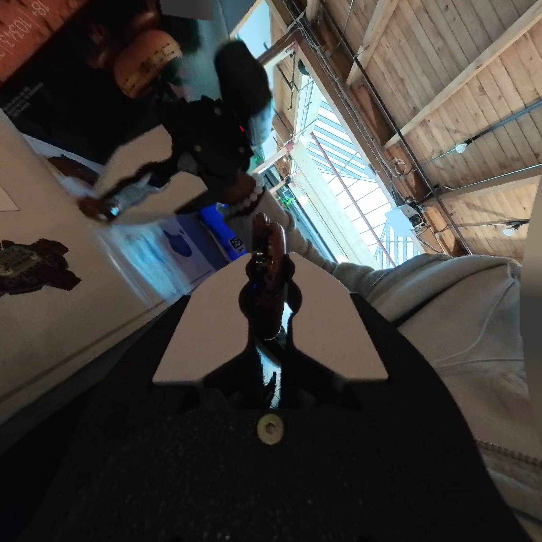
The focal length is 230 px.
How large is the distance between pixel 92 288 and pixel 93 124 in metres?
0.168

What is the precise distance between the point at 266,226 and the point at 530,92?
3.515m

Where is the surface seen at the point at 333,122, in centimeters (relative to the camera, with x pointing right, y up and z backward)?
(135.4, 319.1, -490.2)

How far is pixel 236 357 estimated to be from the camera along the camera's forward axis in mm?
69

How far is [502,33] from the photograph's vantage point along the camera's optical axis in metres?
2.027

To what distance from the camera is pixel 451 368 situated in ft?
0.750

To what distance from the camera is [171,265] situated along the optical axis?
0.264 metres

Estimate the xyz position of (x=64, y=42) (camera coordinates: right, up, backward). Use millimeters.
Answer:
(-135, 150, -149)

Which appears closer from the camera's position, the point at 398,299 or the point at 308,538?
the point at 308,538

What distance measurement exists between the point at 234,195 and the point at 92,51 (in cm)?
16.1

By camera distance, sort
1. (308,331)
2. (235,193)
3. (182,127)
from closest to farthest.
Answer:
(308,331) < (182,127) < (235,193)

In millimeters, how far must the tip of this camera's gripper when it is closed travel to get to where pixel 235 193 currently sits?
173

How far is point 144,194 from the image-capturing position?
0.299 m

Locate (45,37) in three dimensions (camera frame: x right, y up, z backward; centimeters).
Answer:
(-14.1, 14.6, -14.2)

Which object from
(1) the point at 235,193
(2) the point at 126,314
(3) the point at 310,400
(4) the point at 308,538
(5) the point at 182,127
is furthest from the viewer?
(1) the point at 235,193

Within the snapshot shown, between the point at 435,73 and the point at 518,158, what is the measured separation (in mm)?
1372

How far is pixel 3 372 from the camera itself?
0.300ft

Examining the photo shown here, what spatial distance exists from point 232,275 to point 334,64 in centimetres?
508.8

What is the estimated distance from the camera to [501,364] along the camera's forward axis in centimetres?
21.1

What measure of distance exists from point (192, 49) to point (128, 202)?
161 millimetres

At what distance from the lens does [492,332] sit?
0.236m

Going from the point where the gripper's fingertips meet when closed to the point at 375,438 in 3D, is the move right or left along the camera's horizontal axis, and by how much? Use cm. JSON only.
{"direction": "right", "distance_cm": 2.2}

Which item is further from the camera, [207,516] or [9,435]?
[9,435]

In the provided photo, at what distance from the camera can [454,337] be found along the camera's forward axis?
248 millimetres

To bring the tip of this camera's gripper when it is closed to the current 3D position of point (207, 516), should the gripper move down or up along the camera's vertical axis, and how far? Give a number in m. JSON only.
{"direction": "down", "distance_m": 0.051}

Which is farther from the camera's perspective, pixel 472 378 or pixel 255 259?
pixel 472 378

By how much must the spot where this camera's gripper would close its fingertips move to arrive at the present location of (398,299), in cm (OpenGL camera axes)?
(17.7, -4.9, -17.3)
